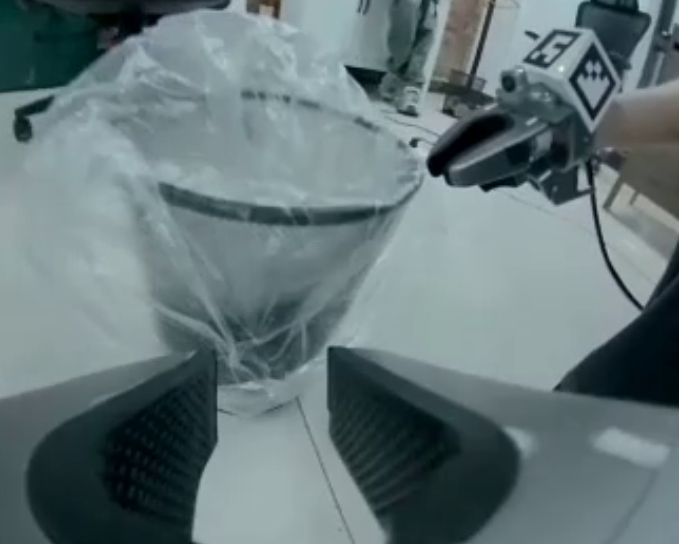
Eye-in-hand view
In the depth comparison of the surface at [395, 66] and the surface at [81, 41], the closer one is the surface at [81, 41].
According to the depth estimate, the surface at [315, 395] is 0.366 m from the camera.
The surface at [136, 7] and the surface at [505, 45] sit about 2.710 m from each other.
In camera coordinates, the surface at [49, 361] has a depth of 0.280 m.
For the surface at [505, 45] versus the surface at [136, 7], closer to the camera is the surface at [136, 7].
